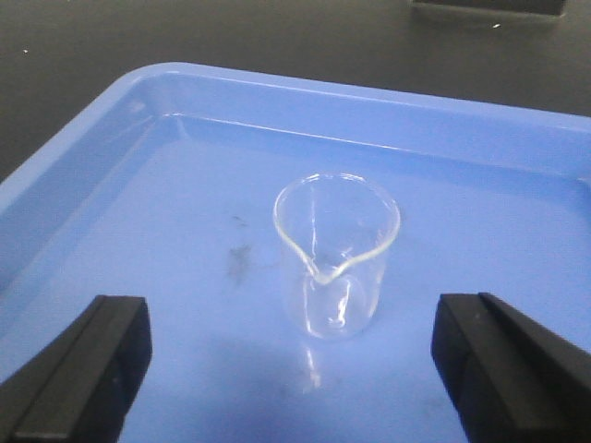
Next: pixel [90, 426] or pixel [131, 256], which is closer to the camera?
pixel [90, 426]
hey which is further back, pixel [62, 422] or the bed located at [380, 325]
not in frame
For this image, determine the depth of the blue plastic tray located at [139, 240]. Give it in millimetres. Number only.
252
